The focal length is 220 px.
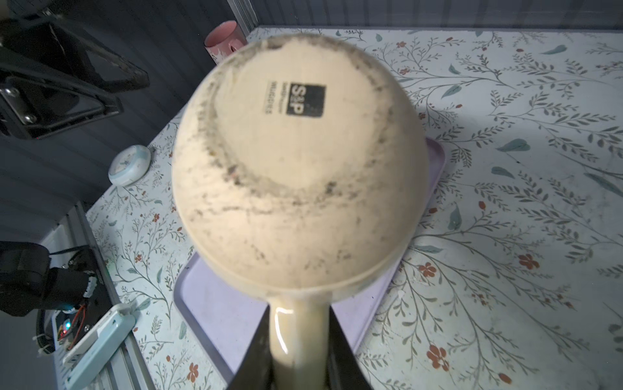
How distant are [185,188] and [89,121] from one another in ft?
0.692

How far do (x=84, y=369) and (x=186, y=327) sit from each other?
0.509ft

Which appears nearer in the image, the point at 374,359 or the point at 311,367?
the point at 311,367

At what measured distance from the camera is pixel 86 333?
360mm

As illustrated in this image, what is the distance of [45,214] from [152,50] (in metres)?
0.488

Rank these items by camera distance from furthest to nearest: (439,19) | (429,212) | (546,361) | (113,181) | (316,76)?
1. (113,181)
2. (439,19)
3. (429,212)
4. (546,361)
5. (316,76)

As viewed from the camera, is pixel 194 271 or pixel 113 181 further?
pixel 113 181

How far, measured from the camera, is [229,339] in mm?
284

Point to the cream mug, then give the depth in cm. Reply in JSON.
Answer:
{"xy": [296, 169], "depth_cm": 5.3}

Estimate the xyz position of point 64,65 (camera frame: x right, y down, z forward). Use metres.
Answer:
(-0.232, -0.115, 0.215)

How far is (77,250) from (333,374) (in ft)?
2.189

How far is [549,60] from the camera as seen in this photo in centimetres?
30.3

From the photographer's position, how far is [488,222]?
0.244 meters

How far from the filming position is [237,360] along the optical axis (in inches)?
10.58

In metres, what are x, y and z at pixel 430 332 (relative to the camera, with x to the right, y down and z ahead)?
(0.131, 0.133, 0.219)

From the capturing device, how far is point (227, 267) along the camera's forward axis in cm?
5.8

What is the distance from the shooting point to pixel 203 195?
0.057 metres

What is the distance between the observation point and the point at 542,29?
13.25 inches
